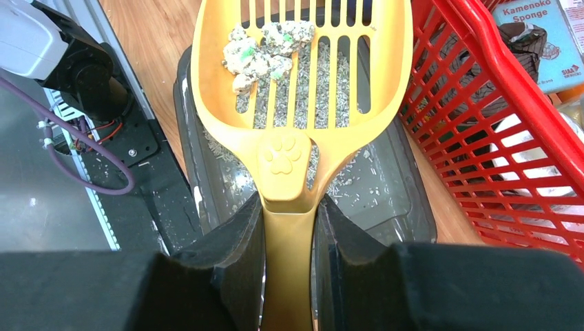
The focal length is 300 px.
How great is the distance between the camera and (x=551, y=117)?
0.184 metres

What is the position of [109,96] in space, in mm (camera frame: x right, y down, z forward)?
(-226, -84, 370)

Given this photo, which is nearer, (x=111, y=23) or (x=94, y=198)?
(x=94, y=198)

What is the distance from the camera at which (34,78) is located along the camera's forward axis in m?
0.290

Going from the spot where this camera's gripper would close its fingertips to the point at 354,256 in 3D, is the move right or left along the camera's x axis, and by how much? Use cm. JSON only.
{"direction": "right", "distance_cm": 2.1}

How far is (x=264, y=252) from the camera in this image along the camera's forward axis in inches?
4.70

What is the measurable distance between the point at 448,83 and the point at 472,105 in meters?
0.031

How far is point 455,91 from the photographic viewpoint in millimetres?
281

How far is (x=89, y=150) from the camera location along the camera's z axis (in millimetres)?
419

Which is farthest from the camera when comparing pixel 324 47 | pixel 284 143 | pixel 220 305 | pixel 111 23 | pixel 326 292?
pixel 111 23

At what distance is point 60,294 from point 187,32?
503 mm

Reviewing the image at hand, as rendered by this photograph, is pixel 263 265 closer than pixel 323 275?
No

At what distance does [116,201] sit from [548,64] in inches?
22.11

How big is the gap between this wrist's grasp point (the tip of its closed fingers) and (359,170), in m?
0.285

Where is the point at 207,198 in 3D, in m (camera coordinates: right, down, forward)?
(-0.090, 0.039, 0.327)

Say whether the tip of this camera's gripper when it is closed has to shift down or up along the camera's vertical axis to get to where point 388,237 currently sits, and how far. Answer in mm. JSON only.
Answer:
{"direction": "down", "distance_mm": 65}

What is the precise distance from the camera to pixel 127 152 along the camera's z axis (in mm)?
419

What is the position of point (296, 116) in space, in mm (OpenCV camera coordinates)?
(4, -24, 150)

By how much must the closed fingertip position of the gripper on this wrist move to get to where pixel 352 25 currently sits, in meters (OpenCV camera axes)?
(0.040, -0.092, 0.009)

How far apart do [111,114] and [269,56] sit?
13.22 inches

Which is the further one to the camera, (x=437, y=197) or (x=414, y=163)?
(x=437, y=197)

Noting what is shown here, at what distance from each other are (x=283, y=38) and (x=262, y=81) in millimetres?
25

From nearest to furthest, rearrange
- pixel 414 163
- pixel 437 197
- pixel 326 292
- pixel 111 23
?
pixel 326 292
pixel 414 163
pixel 437 197
pixel 111 23

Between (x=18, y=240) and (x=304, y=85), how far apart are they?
0.477 metres

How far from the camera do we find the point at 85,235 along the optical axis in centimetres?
40.2

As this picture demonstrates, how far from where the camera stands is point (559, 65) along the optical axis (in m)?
0.326

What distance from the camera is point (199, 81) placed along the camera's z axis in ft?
0.450
